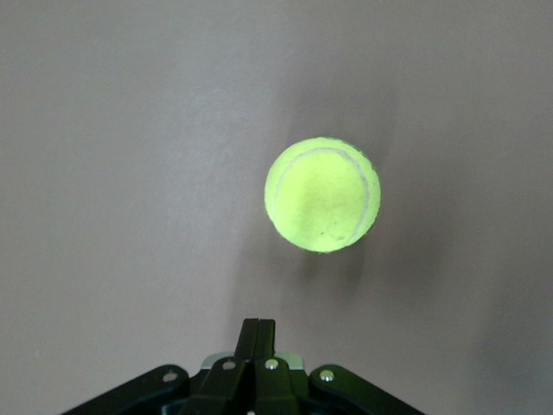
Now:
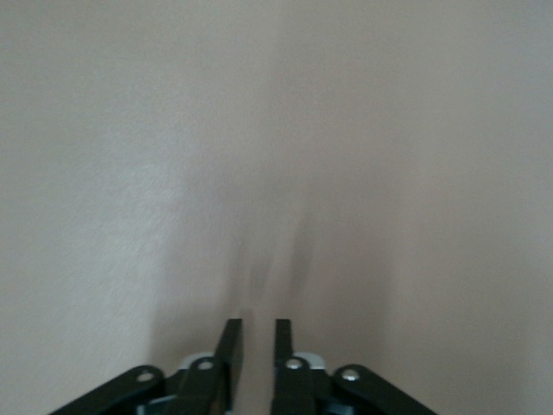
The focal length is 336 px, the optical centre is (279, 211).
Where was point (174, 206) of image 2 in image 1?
[243, 119]
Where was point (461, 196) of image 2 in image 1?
[501, 108]
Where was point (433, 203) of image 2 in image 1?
[470, 115]
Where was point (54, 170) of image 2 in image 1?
[154, 92]
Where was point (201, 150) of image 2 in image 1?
[263, 71]
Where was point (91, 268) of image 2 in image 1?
[186, 167]
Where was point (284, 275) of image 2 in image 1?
hidden
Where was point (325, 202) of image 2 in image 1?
[367, 115]
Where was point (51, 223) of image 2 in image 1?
[156, 133]
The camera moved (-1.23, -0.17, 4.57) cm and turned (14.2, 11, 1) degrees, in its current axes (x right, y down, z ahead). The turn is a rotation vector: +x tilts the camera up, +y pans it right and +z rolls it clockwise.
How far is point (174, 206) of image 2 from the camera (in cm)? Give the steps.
Same point in image 1: (243, 119)
Lens distortion: small
With the camera's turn undone = (243, 119) rotated by (-14.2, -11, -1) degrees = (177, 204)
Disparity in x = 177 − 174 = 3 px, too small to triangulate
Depth by eye ≈ 17.4 cm
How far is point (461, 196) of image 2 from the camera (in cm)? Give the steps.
Same point in image 1: (501, 108)
Lens distortion: small
With the camera's turn undone = (501, 108) rotated by (-14.2, -11, -1) degrees = (410, 197)
Disparity in x = 410 − 461 = -51 px
Pixels from centre = 410 − 279 = 131 px
Depth = (focal length × move right − pixels from centre × move ahead) ÷ disparity = (336 × (-1.23) − 131 × 4.57) ÷ (-51) = (-413.28 − 598.67) ÷ (-51) = -1011.95 ÷ (-51) = 19.8 cm
